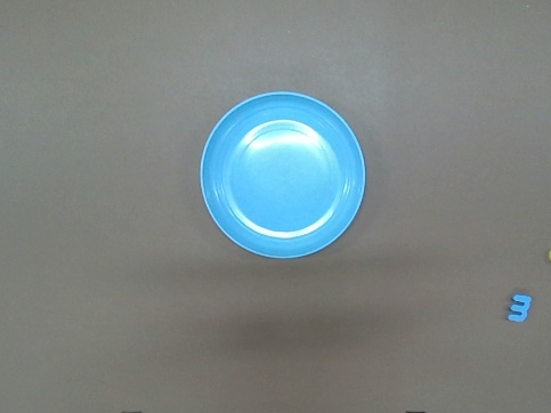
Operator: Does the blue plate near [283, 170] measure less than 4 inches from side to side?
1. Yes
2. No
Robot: 2.
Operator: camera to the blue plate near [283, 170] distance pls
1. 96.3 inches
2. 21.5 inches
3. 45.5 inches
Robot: 2.
